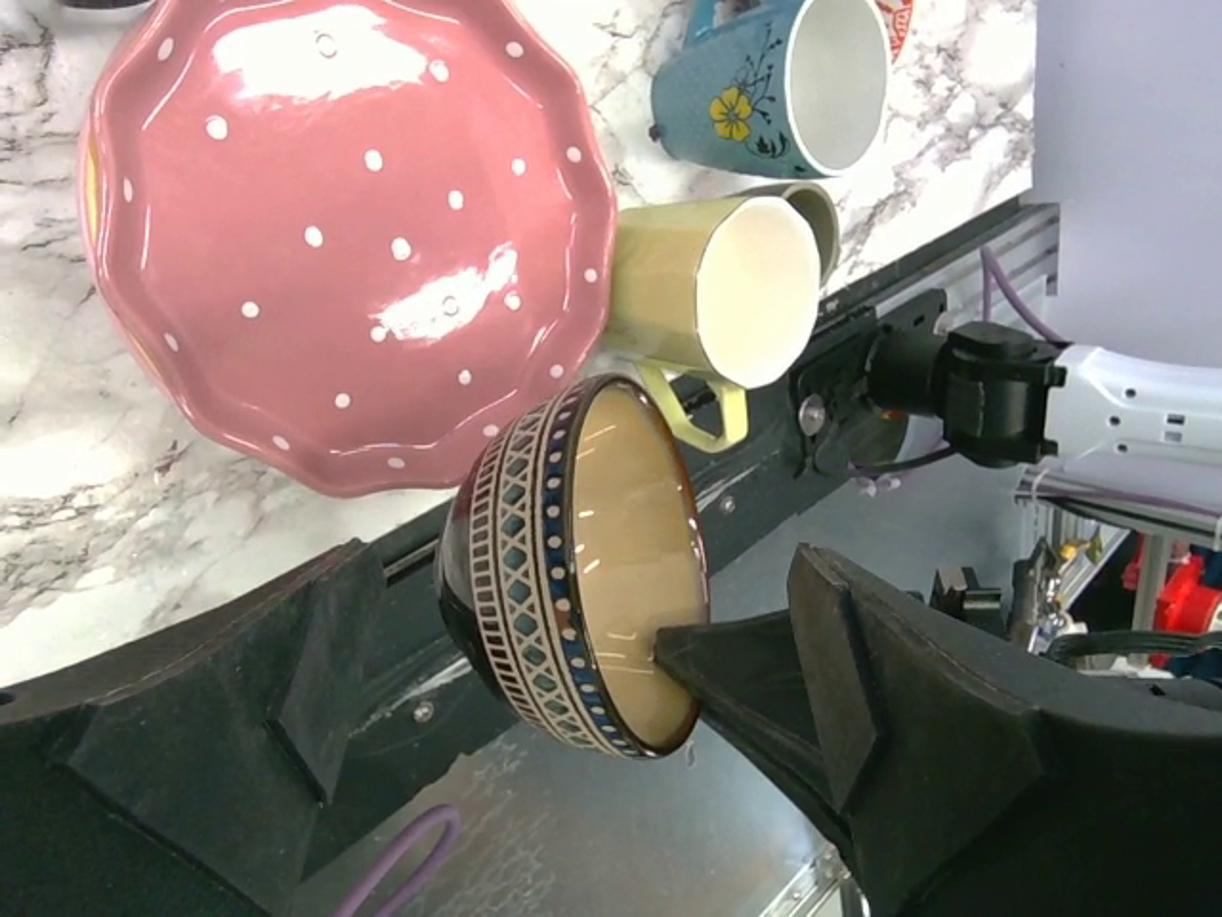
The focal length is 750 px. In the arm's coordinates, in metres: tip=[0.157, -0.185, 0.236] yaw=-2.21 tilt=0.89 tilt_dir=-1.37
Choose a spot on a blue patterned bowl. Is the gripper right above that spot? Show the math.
Blue patterned bowl: pixel (569, 554)
Going straight down, the gripper lands at: (305, 426)
Offset right in the picture ≈ 0.012 m
Offset up in the picture ≈ -0.007 m
Picture right, in the arm's axes = (cos(yaw), sin(yaw)) = (cos(-2.21), sin(-2.21)) = (-0.597, -0.803)
Picture up, in the arm's axes = (-sin(yaw), cos(yaw)) = (0.803, -0.597)
Move = offset right × picture right + offset up × picture up = 0.012 × (-0.597, -0.803) + (-0.007) × (0.803, -0.597) = (-0.013, -0.005) m
New position = tip + move = (0.157, -0.185) + (-0.013, -0.005) = (0.144, -0.190) m
Length of the move = √((-0.013)² + (-0.005)²) = 0.014 m
Lined up (within 0.02 m)? 0.014 < 0.02, so yes
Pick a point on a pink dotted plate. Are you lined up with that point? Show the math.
Pink dotted plate: pixel (350, 201)
Going straight down, the gripper lands at: (305, 426)
Offset right in the picture ≈ 0.024 m
Offset up in the picture ≈ 0.080 m
Picture right, in the arm's axes = (cos(yaw), sin(yaw)) = (cos(-2.21), sin(-2.21)) = (-0.597, -0.803)
Picture up, in the arm's axes = (-sin(yaw), cos(yaw)) = (0.803, -0.597)
Move = offset right × picture right + offset up × picture up = 0.024 × (-0.597, -0.803) + 0.080 × (0.803, -0.597) = (0.050, -0.067) m
New position = tip + move = (0.157, -0.185) + (0.050, -0.067) = (0.207, -0.252) m
Length of the move = √(0.050² + (-0.067)²) = 0.084 m
Lined up (within 0.02 m)? 0.084 ≥ 0.02, so no
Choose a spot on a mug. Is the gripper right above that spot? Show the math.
Mug: pixel (774, 94)
Going straight down, the gripper lands at: (305, 426)
Offset right in the picture ≈ 0.197 m
Offset up in the picture ≈ 0.130 m
Picture right, in the arm's axes = (cos(yaw), sin(yaw)) = (cos(-2.21), sin(-2.21)) = (-0.597, -0.803)
Picture up, in the arm's axes = (-sin(yaw), cos(yaw)) = (0.803, -0.597)
Move = offset right × picture right + offset up × picture up = 0.197 × (-0.597, -0.803) + 0.130 × (0.803, -0.597) = (-0.013, -0.236) m
New position = tip + move = (0.157, -0.185) + (-0.013, -0.236) = (0.144, -0.421) m
Length of the move = √((-0.013)² + (-0.236)²) = 0.236 m
Lined up (within 0.02 m)? 0.236 ≥ 0.02, so no
